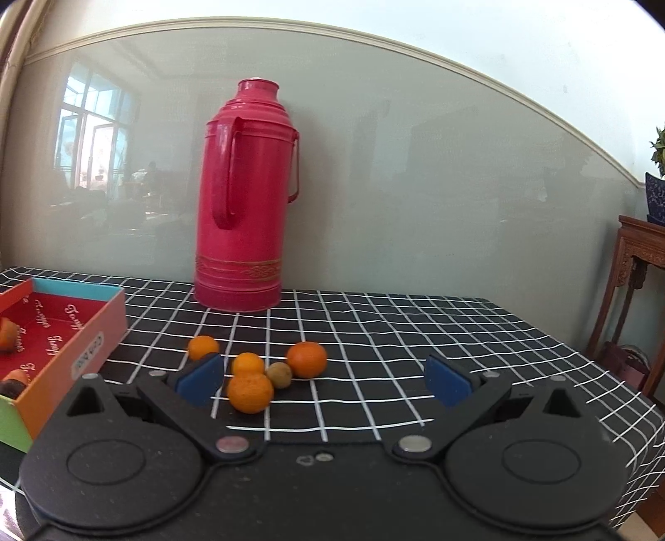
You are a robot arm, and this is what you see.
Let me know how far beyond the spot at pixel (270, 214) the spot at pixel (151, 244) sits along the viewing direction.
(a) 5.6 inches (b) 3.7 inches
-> b
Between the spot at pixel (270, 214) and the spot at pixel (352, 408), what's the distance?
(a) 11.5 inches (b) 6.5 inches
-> a
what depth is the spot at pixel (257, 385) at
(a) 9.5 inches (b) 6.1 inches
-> a
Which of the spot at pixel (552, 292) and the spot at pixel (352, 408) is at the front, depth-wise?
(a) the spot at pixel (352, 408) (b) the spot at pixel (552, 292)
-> a
